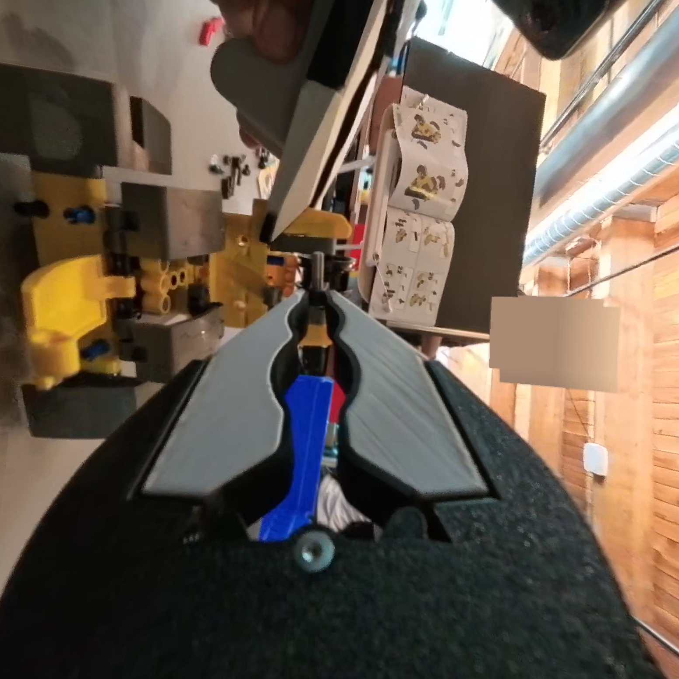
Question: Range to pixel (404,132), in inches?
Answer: Looks like 21.4 inches.

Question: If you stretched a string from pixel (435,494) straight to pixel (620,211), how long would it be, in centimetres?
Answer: Somewhere around 448.2 centimetres.

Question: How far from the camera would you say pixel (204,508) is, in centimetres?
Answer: It's 6.2 centimetres away.

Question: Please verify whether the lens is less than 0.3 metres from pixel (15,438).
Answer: Yes

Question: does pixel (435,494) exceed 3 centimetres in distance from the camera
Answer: Yes

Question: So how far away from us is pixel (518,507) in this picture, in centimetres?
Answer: Its depth is about 6.5 centimetres.

